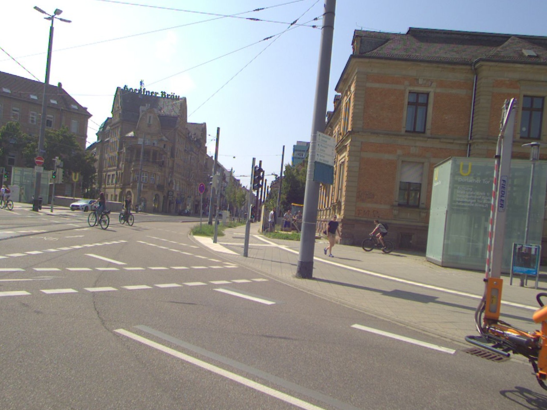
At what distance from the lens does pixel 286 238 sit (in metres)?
25.7

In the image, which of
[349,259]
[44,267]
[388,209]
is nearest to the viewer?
[44,267]

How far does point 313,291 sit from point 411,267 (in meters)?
7.41

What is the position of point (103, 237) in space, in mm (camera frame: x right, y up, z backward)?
(-6529, -1204, -15804)

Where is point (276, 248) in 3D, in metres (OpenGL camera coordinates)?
(0.12, -1.90, -18.83)

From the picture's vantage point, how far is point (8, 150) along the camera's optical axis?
196ft

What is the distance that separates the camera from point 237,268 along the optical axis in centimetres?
1190

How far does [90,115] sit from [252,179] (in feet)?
222

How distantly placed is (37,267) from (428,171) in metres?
22.7

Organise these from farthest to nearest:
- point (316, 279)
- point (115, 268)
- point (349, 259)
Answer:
point (349, 259) → point (316, 279) → point (115, 268)

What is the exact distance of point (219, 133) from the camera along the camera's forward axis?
1257 inches

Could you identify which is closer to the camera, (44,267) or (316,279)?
(44,267)

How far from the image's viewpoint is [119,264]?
32.2 ft

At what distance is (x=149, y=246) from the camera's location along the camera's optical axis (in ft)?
49.2

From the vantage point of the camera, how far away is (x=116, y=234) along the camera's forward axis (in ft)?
59.4

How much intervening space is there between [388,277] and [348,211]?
43.4 feet

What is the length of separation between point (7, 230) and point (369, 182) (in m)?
19.1

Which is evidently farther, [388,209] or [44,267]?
[388,209]

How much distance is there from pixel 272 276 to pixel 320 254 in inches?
262

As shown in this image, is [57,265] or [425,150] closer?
[57,265]

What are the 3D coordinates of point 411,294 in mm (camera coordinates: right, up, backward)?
(3262, -2040, -10156)

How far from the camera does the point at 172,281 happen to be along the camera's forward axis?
8480 mm

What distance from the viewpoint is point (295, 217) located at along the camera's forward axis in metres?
35.2
